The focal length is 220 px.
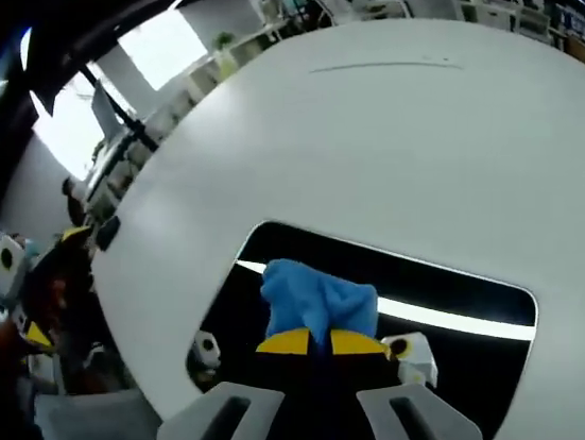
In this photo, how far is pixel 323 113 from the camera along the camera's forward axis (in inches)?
10.67

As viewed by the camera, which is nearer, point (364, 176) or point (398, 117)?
point (364, 176)

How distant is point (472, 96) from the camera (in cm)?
18.4

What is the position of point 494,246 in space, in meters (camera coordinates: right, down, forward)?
(0.138, 0.017, 0.106)

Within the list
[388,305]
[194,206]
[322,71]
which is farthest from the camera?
[322,71]

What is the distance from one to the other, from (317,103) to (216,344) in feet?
1.041

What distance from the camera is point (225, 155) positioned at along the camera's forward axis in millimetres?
316

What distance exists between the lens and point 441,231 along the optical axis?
5.19 inches

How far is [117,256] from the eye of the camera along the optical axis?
34.0 centimetres

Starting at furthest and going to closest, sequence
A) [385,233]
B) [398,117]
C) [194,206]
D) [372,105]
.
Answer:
[194,206] → [372,105] → [398,117] → [385,233]

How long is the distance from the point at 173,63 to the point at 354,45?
4.644 metres

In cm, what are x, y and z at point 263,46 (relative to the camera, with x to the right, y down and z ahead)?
(-59.5, -324.3, 323.3)

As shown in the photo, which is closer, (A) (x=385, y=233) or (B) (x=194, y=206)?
(A) (x=385, y=233)

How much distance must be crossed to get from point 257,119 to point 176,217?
199 millimetres

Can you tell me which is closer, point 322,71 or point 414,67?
point 414,67

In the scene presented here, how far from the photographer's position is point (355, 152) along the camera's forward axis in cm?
20.6

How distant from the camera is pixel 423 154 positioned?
17.2 cm

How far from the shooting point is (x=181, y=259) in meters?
0.233

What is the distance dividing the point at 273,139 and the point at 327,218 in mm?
156

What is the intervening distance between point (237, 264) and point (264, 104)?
308 millimetres

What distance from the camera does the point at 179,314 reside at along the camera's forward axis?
191 millimetres

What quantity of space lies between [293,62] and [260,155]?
40.2 centimetres

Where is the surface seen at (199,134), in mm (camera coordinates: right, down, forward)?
(-209, -190, 441)
